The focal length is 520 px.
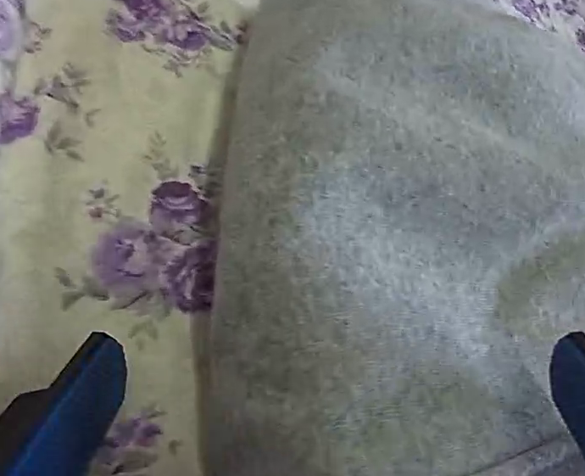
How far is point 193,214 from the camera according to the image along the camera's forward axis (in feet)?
0.483

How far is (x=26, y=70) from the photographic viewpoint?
135mm

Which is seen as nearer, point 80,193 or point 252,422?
point 252,422

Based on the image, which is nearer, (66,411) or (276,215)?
(66,411)

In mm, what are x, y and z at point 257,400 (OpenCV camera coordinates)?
(-7, 32, 98)

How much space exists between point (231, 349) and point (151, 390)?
2.5 centimetres

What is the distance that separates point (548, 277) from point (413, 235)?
4.2cm

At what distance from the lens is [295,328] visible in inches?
3.95

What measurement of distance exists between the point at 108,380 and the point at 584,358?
9.6 cm

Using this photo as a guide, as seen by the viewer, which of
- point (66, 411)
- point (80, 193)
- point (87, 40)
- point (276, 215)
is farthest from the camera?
point (87, 40)

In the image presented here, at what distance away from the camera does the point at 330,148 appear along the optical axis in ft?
0.378

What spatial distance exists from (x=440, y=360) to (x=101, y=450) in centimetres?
7.5

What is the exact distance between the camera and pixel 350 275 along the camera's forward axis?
10.5 centimetres

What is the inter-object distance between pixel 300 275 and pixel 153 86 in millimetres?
98

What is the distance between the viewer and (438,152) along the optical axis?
0.123 meters

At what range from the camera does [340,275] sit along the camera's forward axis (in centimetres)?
10.5

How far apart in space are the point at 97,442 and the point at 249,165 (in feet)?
0.225

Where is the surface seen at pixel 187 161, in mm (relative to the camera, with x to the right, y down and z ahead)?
(-32, -23, 156)

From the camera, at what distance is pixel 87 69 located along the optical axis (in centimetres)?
15.2

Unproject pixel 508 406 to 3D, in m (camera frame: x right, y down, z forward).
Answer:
(0.046, 0.038, 0.103)

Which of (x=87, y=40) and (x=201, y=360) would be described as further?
(x=87, y=40)

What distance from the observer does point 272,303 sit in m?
0.103

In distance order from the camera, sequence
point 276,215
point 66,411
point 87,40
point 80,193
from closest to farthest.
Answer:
point 66,411 → point 276,215 → point 80,193 → point 87,40
